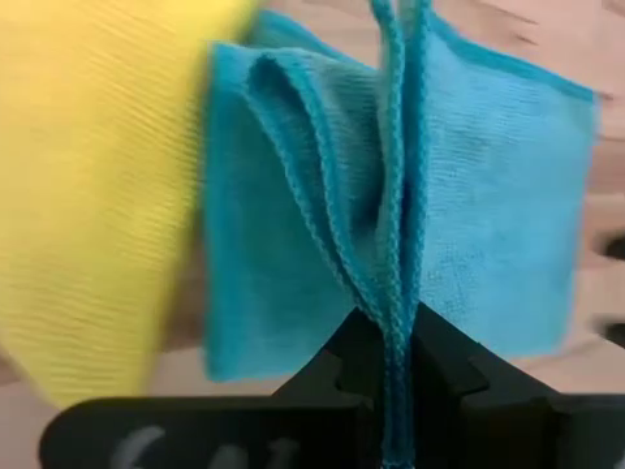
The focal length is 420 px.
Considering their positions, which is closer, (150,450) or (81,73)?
(150,450)

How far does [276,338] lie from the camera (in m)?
0.136

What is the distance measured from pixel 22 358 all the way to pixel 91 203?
0.041 m

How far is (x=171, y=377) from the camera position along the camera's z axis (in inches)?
4.90

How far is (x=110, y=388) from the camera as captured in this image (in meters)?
0.116

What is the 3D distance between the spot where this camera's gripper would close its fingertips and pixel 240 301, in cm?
4.6

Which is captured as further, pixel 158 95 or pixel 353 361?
pixel 158 95

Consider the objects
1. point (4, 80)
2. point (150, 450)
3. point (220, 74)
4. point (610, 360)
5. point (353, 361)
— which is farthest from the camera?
point (610, 360)

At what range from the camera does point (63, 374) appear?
110 millimetres

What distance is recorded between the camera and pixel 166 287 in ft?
0.402

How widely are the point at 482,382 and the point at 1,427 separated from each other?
112mm

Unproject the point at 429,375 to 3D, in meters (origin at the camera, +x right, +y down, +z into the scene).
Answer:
(0.020, 0.024, 0.069)

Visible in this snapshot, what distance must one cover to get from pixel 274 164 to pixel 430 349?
7.5 centimetres

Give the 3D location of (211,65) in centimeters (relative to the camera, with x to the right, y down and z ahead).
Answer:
(-2.8, -4.8, 12.3)

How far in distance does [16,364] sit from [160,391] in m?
0.035

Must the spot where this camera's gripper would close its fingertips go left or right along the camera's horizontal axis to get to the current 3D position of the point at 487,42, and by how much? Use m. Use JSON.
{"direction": "right", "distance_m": 0.062}

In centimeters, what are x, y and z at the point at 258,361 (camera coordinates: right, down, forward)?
(-1.7, 4.0, 13.5)

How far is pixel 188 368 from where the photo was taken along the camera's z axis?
127mm

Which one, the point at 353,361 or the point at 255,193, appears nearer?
the point at 353,361

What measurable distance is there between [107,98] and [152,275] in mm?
47

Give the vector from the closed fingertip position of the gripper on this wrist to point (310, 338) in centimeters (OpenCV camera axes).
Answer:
(-1.9, 1.4, 3.2)

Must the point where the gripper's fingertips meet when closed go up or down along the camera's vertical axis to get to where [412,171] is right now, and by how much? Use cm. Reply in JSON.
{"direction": "up", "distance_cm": 3.5}

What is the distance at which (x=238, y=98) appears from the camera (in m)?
0.123

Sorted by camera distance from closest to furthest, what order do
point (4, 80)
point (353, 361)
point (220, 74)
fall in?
point (353, 361)
point (4, 80)
point (220, 74)

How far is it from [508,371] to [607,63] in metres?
0.263

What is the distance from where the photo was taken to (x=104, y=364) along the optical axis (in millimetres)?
115

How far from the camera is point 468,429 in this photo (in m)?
0.053
